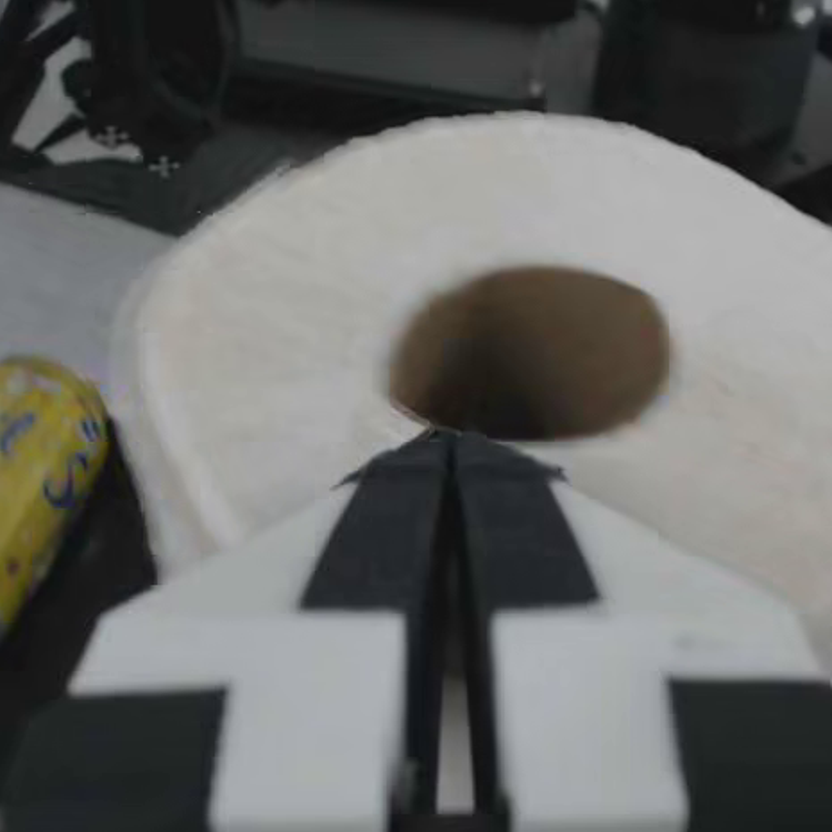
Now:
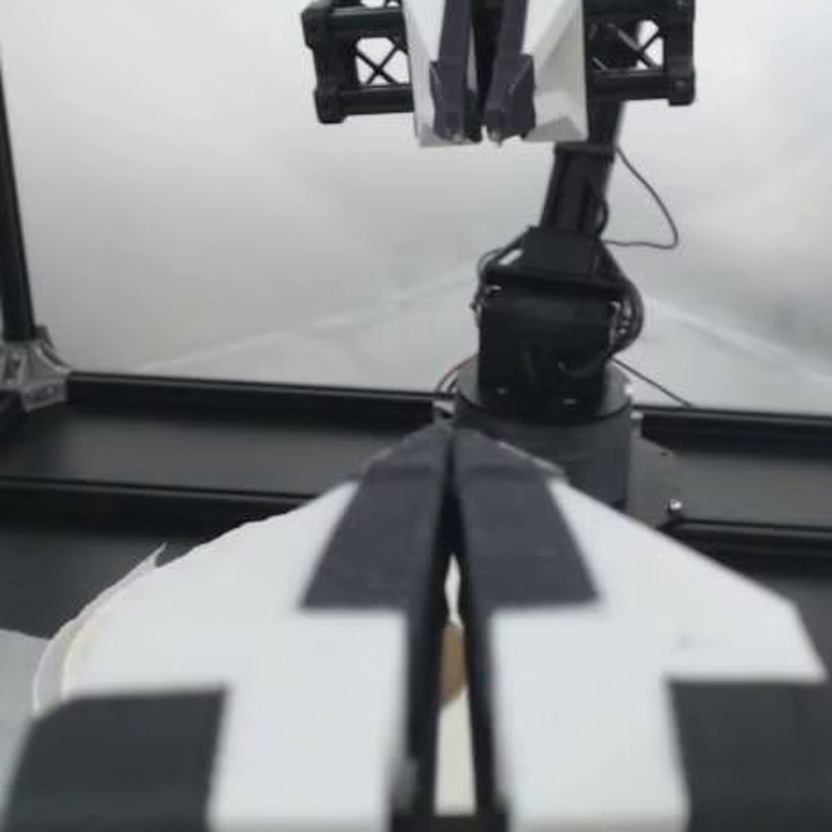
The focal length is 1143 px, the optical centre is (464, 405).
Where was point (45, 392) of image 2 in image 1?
out of view
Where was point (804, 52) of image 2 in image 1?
out of view
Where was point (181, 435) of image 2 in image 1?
[293, 9]
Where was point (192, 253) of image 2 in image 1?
out of view
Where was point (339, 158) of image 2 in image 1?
out of view
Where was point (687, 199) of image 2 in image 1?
out of view
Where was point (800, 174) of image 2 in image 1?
out of view
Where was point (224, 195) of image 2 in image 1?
out of view
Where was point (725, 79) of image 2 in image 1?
out of view
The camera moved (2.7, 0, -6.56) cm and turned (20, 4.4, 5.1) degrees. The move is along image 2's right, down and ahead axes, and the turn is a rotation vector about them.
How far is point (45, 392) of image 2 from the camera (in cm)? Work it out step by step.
In image 1: out of view, so can't triangulate
Depth ≈ 88.1 cm
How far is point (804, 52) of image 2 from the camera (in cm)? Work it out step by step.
In image 1: out of view, so can't triangulate
Depth ≈ 82.1 cm
